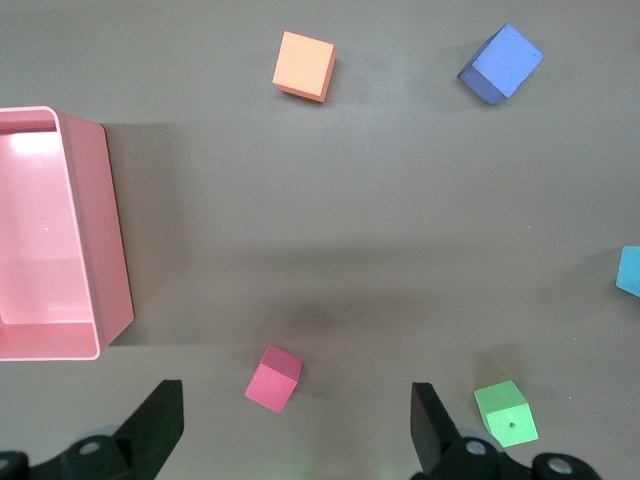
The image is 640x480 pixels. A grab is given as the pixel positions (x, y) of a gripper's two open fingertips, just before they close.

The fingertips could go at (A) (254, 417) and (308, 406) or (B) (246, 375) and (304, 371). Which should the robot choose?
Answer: B

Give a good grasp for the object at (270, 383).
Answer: [[250, 365], [298, 388]]

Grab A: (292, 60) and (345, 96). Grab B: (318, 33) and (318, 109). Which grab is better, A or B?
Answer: B

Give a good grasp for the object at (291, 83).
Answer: [[274, 60], [336, 79]]

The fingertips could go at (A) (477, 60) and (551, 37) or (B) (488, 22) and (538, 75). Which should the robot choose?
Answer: B

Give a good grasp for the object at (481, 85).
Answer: [[473, 44], [521, 88]]

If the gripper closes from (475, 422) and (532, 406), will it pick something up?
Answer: Yes

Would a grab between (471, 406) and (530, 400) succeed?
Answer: Yes

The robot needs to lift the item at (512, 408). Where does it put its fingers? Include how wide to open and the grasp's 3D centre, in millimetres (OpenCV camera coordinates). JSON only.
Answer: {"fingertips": [[476, 421], [530, 405]], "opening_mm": 82, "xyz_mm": [266, 250, 568]}

